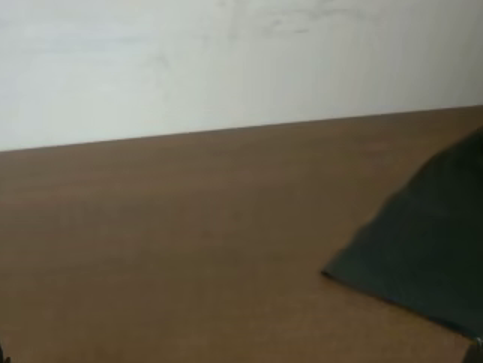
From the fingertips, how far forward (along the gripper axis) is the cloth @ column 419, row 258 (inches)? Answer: 9.5
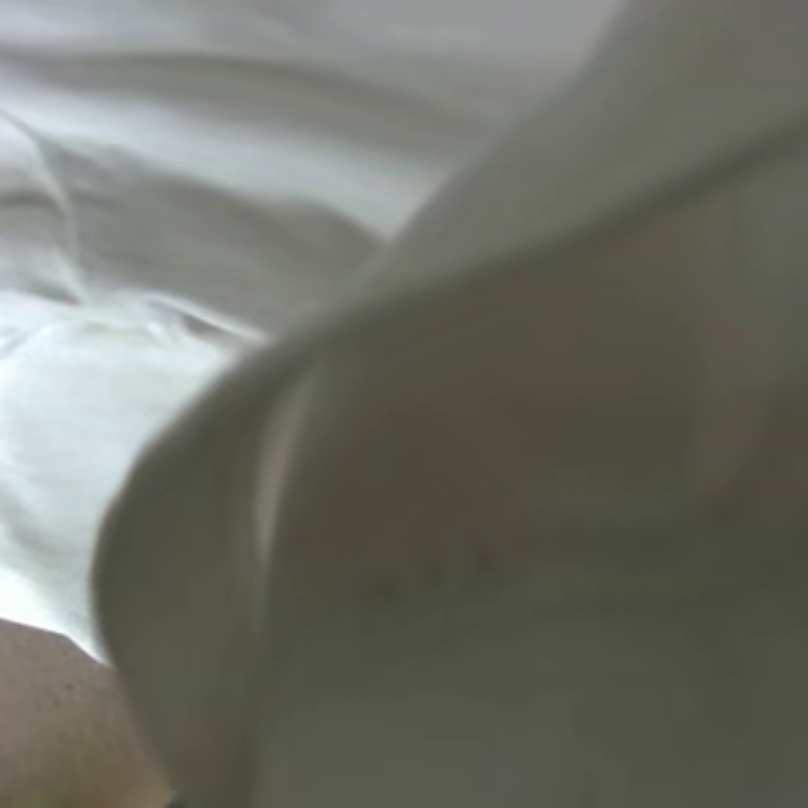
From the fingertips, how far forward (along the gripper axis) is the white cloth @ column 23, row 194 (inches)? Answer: 4.5
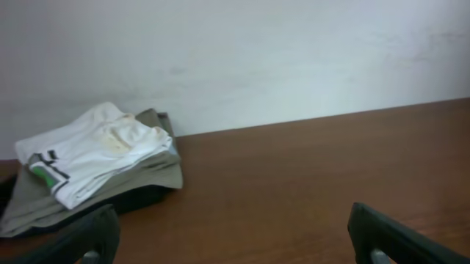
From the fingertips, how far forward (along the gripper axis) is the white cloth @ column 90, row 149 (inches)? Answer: 12.1
